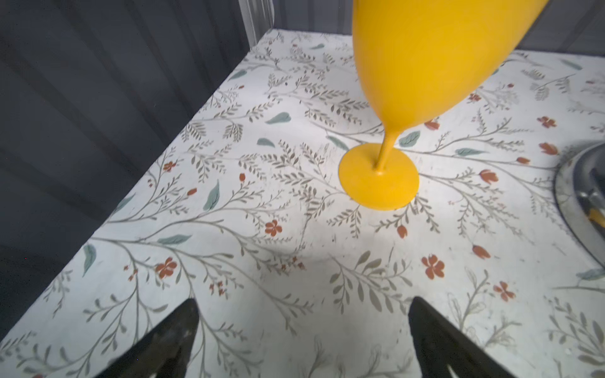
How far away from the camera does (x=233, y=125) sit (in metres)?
0.26

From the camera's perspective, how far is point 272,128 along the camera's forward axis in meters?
0.25

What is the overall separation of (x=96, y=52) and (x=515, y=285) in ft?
1.30

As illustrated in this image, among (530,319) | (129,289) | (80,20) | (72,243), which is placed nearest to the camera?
(530,319)

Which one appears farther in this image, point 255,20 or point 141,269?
point 255,20

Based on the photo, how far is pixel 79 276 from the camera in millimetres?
173

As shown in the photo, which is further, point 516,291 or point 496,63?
point 516,291

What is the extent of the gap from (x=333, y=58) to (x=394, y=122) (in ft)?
0.80

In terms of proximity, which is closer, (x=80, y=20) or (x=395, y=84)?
(x=395, y=84)

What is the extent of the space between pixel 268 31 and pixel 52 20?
0.29 metres

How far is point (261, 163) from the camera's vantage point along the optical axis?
8.76 inches

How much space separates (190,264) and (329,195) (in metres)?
0.13

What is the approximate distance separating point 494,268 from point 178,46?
402 mm

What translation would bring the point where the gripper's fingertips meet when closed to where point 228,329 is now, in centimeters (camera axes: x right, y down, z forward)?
(-5.1, 4.0, 5.2)

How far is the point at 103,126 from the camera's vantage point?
0.22 meters

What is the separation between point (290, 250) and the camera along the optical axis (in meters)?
0.17

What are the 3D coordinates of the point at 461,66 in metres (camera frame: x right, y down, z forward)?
(0.065, -0.047, 0.086)

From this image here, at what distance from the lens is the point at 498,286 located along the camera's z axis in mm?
149

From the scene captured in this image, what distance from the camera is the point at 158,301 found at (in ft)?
0.52

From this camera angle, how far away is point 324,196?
0.648ft

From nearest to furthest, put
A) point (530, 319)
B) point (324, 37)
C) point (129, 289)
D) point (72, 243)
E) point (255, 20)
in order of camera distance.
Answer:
point (530, 319) < point (129, 289) < point (72, 243) < point (324, 37) < point (255, 20)

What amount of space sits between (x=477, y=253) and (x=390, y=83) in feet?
0.47

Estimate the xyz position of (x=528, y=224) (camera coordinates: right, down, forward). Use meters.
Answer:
(0.181, 0.026, 0.170)

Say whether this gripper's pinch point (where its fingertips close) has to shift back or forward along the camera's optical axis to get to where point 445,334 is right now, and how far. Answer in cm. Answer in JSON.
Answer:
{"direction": "back", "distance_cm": 2.3}

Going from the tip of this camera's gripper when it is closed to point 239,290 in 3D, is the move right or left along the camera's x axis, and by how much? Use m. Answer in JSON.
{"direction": "left", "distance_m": 0.047}

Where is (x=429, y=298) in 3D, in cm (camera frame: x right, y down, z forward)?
(8.9, 7.1, 14.8)

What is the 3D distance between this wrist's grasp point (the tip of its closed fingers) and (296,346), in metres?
0.06
